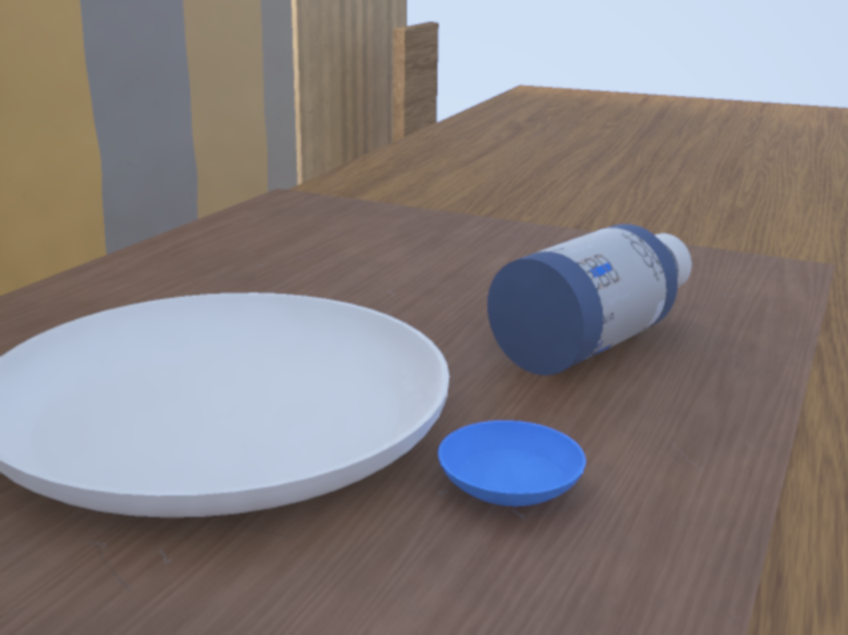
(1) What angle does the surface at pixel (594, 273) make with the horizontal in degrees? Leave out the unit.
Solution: 41
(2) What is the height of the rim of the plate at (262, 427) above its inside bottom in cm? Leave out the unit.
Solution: 1.8
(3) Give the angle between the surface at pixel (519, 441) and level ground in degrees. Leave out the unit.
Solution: 46
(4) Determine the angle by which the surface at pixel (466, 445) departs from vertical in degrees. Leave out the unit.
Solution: 41
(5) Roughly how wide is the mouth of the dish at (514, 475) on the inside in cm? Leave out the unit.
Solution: 5.1
